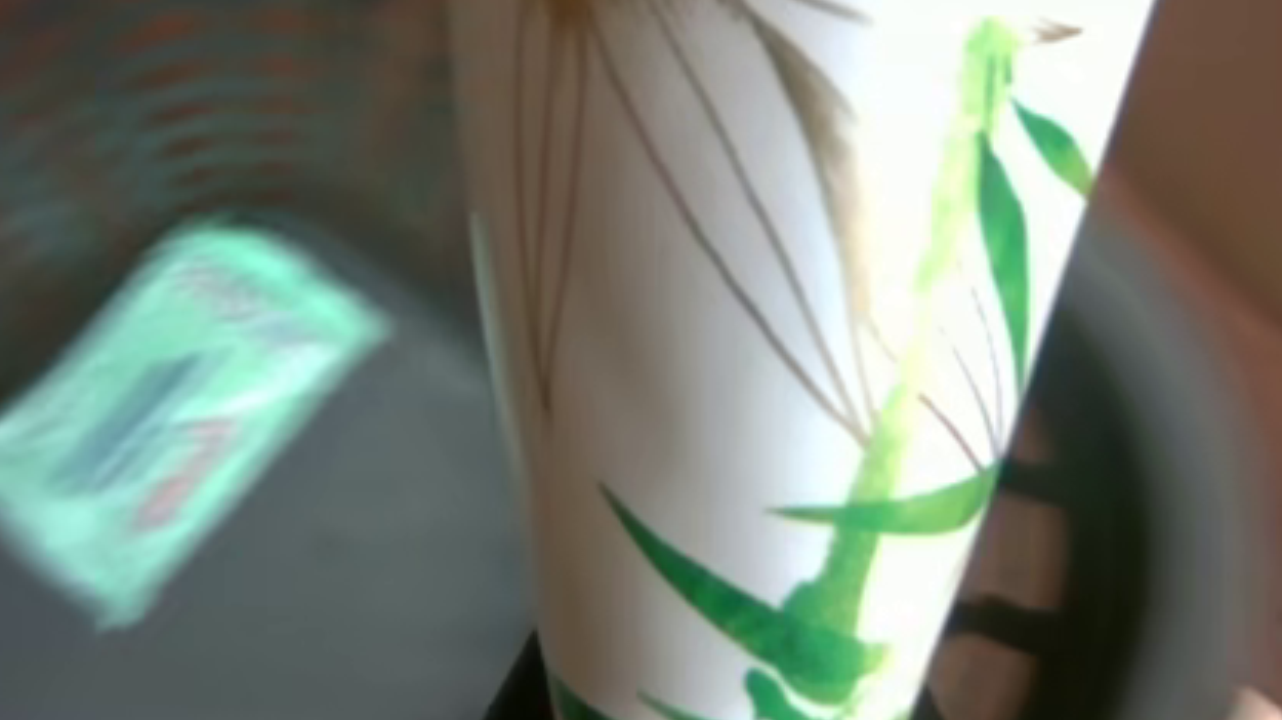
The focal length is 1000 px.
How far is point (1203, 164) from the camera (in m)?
0.61
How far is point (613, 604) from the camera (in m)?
0.07
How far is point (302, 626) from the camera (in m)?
0.36
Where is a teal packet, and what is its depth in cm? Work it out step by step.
Pixel: (109, 469)
Edges: (74, 342), (246, 491)
Apparent size = √((246 - 74)² + (491 - 342)²) = 228 px
Real size ≈ 7.7 cm
Distance from the camera = focal length × real size / apparent size = 1000 × 7.7 / 228 = 33.8 cm
